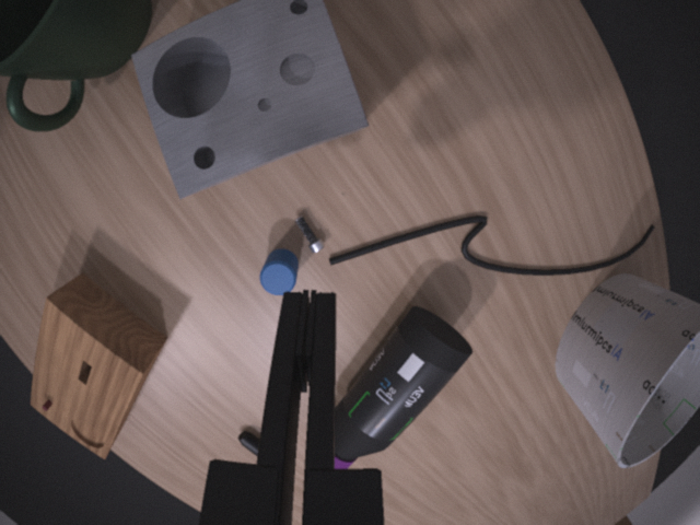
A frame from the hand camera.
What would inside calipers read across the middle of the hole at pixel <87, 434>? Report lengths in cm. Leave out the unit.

3.5

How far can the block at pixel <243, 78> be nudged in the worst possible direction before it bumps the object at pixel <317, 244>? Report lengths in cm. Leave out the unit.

3.7

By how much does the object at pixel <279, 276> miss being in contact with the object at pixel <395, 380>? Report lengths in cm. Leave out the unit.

7.2

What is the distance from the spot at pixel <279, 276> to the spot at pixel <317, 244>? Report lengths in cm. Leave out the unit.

3.2

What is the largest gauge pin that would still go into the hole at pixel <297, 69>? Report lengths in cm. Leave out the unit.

1.4

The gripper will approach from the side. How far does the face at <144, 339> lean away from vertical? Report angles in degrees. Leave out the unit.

0

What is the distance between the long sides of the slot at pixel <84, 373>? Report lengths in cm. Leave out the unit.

0.8

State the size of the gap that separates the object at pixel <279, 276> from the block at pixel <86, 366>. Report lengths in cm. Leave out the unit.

9.9

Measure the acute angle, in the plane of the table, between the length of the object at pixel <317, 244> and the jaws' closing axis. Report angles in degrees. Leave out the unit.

58

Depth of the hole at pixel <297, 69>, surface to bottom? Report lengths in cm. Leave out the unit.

0.5

